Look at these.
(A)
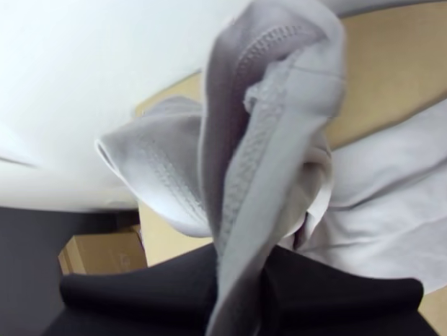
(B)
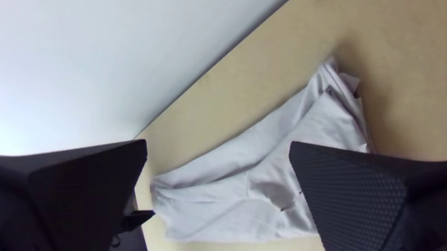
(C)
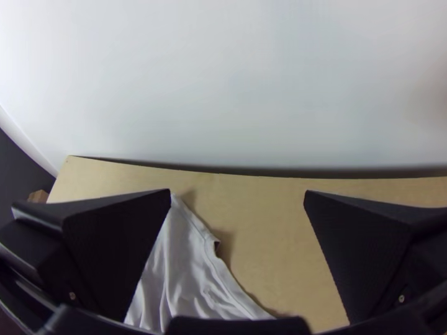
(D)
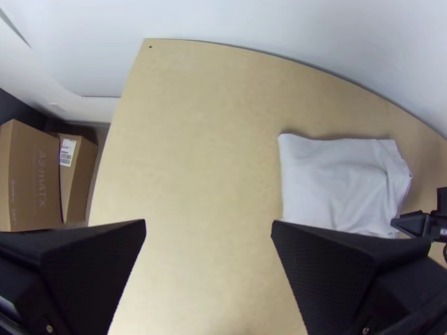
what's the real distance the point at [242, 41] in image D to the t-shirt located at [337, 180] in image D Close to 0.332m.
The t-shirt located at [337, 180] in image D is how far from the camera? 0.336m.
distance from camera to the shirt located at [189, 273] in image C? Roughly 0.333m from the viewpoint.
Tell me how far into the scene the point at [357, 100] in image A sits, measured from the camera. Around 0.267m.
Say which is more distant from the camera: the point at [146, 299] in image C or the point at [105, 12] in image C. The point at [146, 299] in image C lies farther out.
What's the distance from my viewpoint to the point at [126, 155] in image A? About 0.113m.
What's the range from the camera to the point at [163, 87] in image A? Close to 0.416m.
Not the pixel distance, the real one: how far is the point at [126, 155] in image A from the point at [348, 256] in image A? Roughly 0.251m.
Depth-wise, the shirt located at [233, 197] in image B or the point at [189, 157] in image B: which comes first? The shirt located at [233, 197] in image B is the nearer one.
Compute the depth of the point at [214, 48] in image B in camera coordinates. Close to 0.484m.
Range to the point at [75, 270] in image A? The camera is 0.896m from the point at [75, 270] in image A.
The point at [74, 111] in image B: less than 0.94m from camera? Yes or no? Yes
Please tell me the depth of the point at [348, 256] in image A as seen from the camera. 0.243m, roughly.
